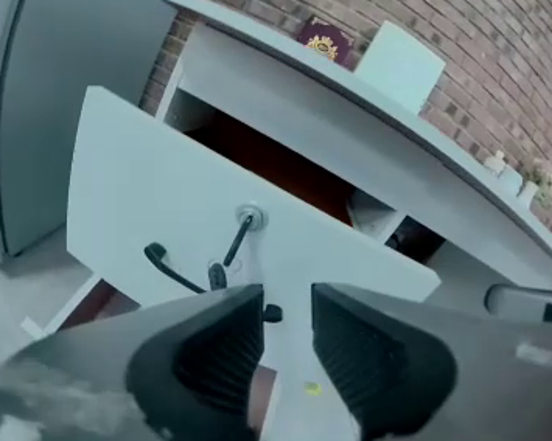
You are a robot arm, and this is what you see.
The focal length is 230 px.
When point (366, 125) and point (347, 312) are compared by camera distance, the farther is point (366, 125).
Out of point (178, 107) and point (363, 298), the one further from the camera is point (178, 107).
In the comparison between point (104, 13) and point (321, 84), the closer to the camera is point (321, 84).
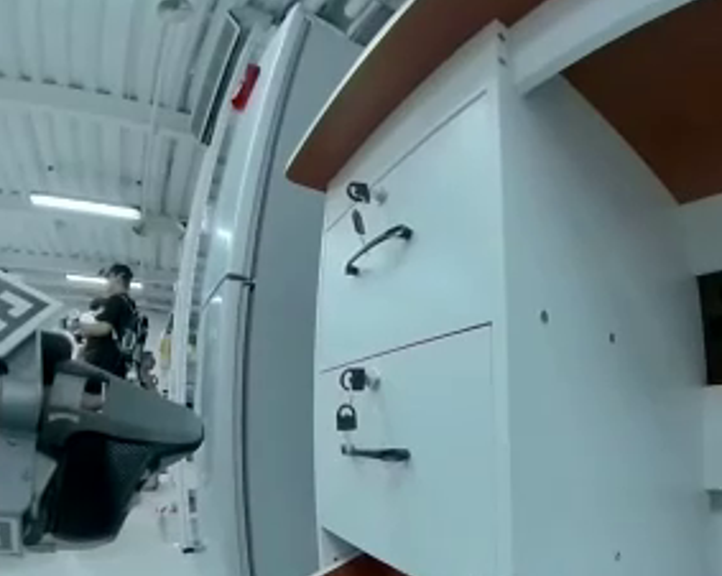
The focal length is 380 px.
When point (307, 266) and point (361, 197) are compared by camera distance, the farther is point (307, 266).
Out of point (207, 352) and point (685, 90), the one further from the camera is point (207, 352).
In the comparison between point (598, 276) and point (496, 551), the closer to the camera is point (496, 551).
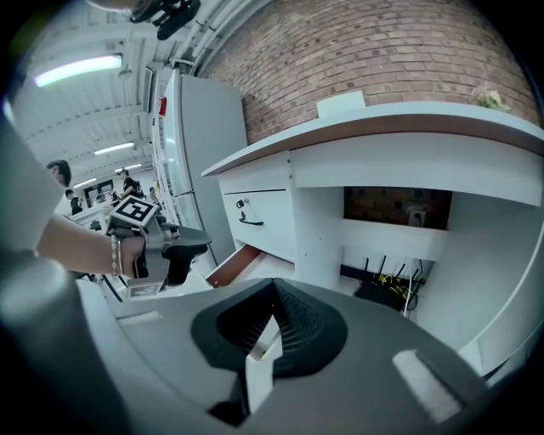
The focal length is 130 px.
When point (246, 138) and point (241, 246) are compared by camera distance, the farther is point (246, 138).
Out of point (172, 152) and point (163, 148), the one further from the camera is point (163, 148).
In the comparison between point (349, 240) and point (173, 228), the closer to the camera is point (173, 228).
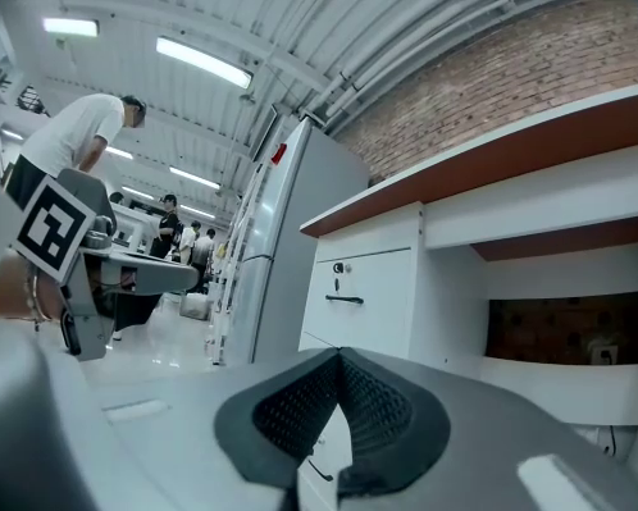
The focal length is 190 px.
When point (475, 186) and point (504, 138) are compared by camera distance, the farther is point (475, 186).
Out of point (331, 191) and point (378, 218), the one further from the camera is point (331, 191).
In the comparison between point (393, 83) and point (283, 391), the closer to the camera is point (283, 391).
